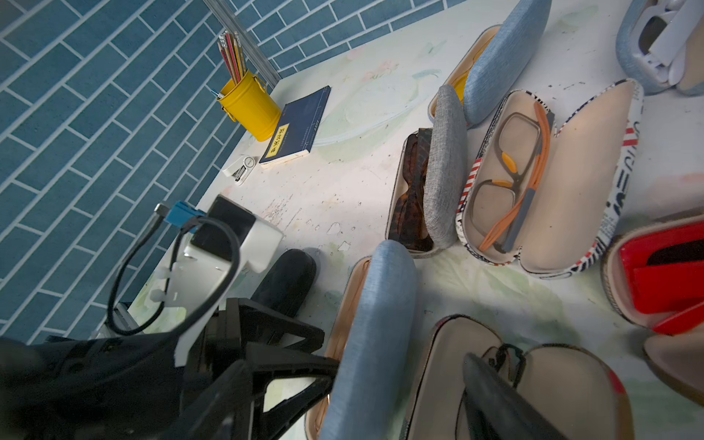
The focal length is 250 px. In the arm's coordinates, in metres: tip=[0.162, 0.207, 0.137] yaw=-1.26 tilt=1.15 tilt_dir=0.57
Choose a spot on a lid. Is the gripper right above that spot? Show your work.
Lid: pixel (504, 58)
Going straight down, the gripper lands at: (422, 387)
Offset right in the picture ≈ 0.127 m
Offset up in the picture ≈ 0.257 m
Picture right, in the arm's axes = (cos(yaw), sin(yaw)) = (cos(-1.26), sin(-1.26)) = (0.306, -0.952)
Picture up, in the arm's axes = (-sin(yaw), cos(yaw)) = (0.952, 0.306)
Move = offset right × picture right + offset up × picture up = 0.127 × (0.306, -0.952) + 0.257 × (0.952, 0.306) = (0.284, -0.042) m
Goal = tip + move = (0.162, 0.207) + (0.284, -0.042) = (0.446, 0.165) m
Distance to move = √(0.284² + (-0.042)²) = 0.287 m
Lined up (within 0.02 m)? 0.287 ≥ 0.02, so no
